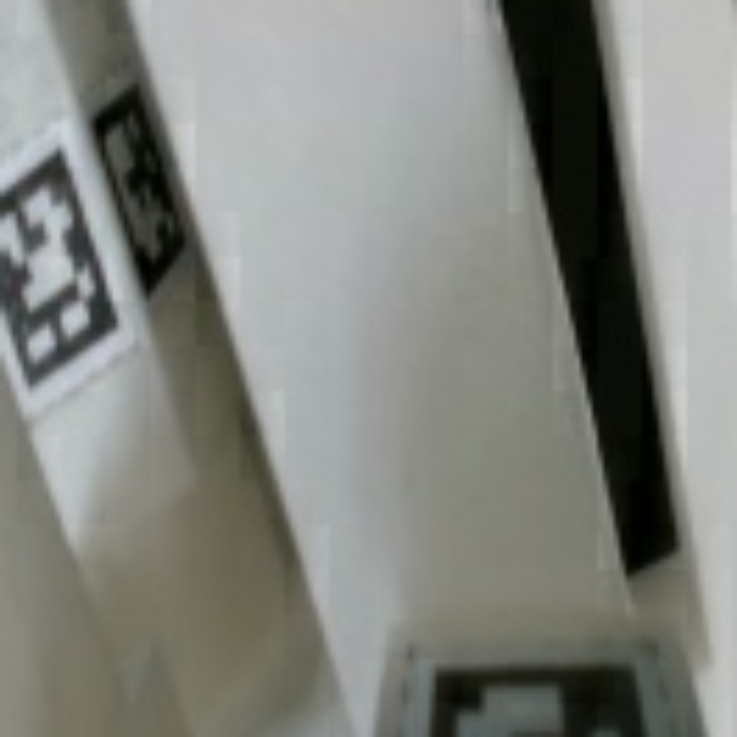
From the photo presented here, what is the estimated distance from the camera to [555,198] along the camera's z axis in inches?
7.31

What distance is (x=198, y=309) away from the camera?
0.176m

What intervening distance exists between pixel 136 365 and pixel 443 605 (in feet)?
0.276

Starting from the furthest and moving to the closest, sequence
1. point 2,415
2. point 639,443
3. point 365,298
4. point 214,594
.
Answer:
point 639,443 → point 214,594 → point 2,415 → point 365,298

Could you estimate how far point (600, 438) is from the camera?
0.640 ft

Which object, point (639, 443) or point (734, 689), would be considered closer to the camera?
point (734, 689)

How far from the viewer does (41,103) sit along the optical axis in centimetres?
15.7

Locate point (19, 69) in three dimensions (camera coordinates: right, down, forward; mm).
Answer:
(-58, -28, 156)

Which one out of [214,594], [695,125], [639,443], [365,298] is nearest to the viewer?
[365,298]

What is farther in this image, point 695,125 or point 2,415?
point 695,125

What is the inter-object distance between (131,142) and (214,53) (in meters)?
0.082

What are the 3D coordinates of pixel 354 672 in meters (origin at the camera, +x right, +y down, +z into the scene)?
(-0.002, 0.020, 0.102)

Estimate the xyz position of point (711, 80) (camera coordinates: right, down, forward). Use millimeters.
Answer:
(60, -28, 148)

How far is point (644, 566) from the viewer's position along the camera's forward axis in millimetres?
199

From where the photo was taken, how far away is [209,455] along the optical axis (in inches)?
6.75

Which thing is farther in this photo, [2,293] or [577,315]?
[577,315]

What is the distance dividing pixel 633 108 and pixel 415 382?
7.5 cm

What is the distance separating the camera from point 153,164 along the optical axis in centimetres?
17.2

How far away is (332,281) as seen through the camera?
0.307 ft

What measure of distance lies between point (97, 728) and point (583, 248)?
0.112 meters

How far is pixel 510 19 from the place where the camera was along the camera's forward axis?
180mm

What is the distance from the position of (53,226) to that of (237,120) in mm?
80
